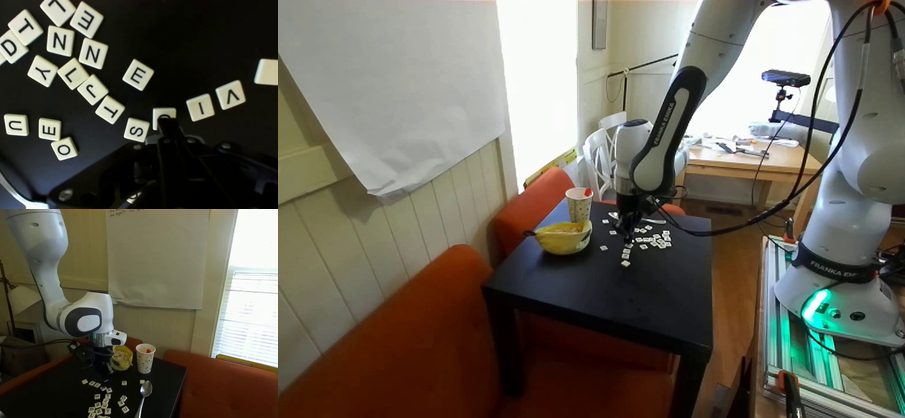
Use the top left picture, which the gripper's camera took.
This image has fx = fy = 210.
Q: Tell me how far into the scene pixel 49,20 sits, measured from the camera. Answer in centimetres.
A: About 15.5 cm.
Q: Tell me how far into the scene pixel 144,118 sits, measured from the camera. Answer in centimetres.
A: About 18.2 cm.
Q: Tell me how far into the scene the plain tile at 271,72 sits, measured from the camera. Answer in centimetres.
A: About 16.7 cm.
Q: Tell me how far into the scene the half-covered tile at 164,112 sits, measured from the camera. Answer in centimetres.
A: About 17.7 cm.
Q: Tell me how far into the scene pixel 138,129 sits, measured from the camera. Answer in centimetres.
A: About 18.2 cm.
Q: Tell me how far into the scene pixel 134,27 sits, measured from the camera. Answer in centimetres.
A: About 15.7 cm.
